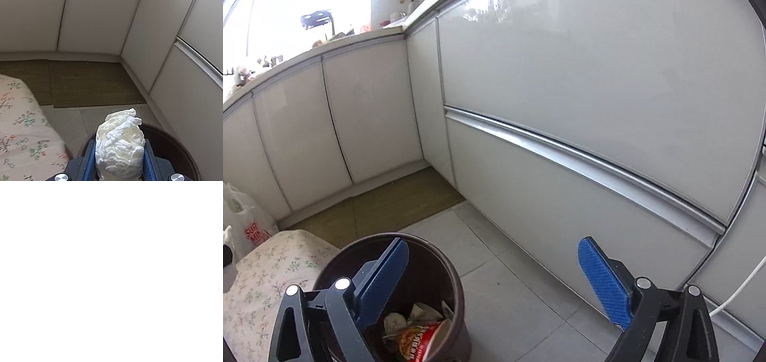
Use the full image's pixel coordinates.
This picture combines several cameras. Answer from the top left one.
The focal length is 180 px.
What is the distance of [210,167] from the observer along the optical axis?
1.637ft

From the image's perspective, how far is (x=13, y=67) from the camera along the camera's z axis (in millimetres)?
867

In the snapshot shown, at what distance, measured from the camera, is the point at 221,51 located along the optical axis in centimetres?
47.9

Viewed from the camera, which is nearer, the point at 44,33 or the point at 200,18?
the point at 200,18

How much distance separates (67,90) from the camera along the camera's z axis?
0.847 meters

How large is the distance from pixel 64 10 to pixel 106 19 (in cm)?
23.7

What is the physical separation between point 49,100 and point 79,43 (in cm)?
38.9

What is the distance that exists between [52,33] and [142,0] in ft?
1.706

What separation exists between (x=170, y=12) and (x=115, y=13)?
0.333 meters

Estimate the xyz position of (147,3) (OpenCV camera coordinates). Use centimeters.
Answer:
(18.2, -46.9, 84.0)

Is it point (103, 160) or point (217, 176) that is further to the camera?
point (217, 176)

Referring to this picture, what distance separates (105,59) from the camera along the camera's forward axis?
1.128m

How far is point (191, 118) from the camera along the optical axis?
60.1cm

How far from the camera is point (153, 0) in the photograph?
2.586ft

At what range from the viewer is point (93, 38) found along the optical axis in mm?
981

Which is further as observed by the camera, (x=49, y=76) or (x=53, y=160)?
(x=49, y=76)

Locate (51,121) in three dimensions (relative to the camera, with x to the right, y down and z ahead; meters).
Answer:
(-0.243, 0.123, 0.681)
